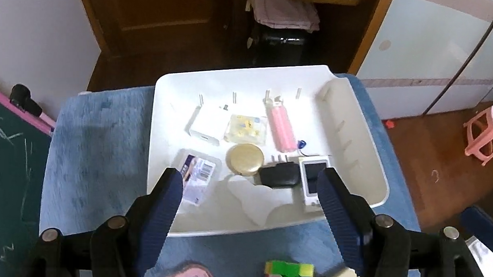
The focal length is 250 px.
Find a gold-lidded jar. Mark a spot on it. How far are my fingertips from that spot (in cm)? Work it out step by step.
Where the fingertips would meet: at (247, 173), depth ~ 13.1 cm
Gold-lidded jar: at (244, 158), depth ~ 37.2 cm
Ahead = object depth - fingertip depth = 37.2 - 13.1 = 24.1 cm
Right of the fingertips ~ -0.5 cm
Down from the fingertips ~ 4.1 cm
Straight-line distance = sqrt(ahead**2 + right**2 + down**2) = sqrt(24.1**2 + (-0.5)**2 + 4.1**2) = 24.5 cm
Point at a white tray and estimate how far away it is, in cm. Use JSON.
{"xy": [363, 137], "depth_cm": 33.7}
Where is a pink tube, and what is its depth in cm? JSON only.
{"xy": [281, 127], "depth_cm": 39.7}
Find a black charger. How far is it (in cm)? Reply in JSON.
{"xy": [279, 175], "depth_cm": 35.0}
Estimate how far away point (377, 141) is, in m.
0.412
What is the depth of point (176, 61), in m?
1.355
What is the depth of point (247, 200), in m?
0.333
